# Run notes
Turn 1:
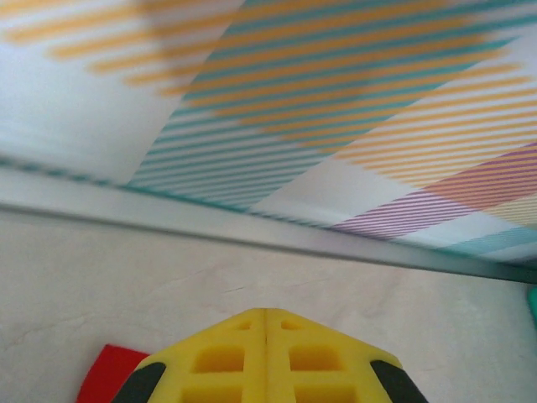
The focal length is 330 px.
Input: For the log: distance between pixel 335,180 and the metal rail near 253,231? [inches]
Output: Around 3.0 inches.
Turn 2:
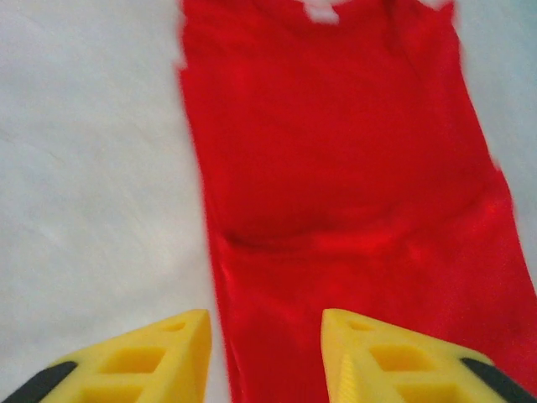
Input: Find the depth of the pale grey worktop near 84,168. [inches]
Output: Around 9.3 inches.
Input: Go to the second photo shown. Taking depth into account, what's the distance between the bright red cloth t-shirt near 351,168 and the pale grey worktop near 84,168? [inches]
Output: Around 8.2 inches.
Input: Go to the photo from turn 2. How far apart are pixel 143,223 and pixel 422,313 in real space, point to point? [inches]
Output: Around 8.8 inches.
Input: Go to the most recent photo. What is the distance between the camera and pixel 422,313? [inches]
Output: Around 10.1 inches.
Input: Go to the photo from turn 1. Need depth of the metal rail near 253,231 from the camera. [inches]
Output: Around 9.9 inches.
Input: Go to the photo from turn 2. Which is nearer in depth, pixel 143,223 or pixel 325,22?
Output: Pixel 143,223.
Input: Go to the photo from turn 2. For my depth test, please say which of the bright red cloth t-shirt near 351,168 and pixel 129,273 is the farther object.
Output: The bright red cloth t-shirt near 351,168.
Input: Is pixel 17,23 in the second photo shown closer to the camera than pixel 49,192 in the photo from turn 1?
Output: Nope.
